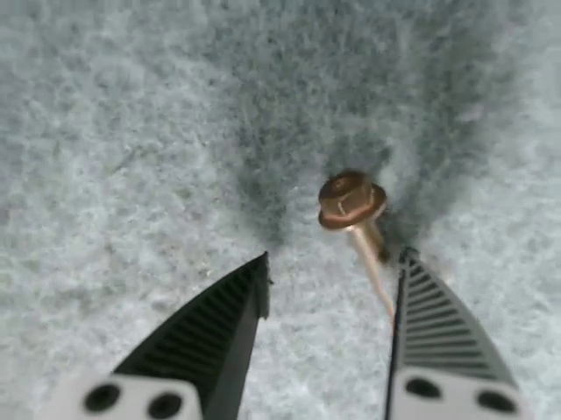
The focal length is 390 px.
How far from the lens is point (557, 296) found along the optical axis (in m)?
0.14

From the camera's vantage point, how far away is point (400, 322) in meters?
0.09

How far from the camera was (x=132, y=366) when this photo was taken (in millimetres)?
85

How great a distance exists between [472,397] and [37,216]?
0.12m

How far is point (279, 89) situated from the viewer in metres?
0.11

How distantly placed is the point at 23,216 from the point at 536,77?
0.15 m

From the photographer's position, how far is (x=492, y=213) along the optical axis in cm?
12.7

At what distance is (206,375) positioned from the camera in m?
0.08

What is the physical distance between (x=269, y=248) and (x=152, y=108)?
0.05 metres

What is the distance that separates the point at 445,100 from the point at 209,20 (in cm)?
6.9

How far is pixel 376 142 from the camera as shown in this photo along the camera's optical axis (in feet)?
0.38

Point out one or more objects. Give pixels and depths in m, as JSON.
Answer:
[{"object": "copper bolt", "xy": [351, 199], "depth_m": 0.114}]

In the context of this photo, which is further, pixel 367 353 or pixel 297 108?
pixel 367 353

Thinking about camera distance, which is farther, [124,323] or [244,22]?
[124,323]

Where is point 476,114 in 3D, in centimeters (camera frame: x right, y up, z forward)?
(5.7, 2.8, 11.6)

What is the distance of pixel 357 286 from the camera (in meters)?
0.13

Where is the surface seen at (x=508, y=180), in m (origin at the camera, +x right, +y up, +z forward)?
(0.071, 0.009, 0.124)

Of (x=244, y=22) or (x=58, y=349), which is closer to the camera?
(x=244, y=22)
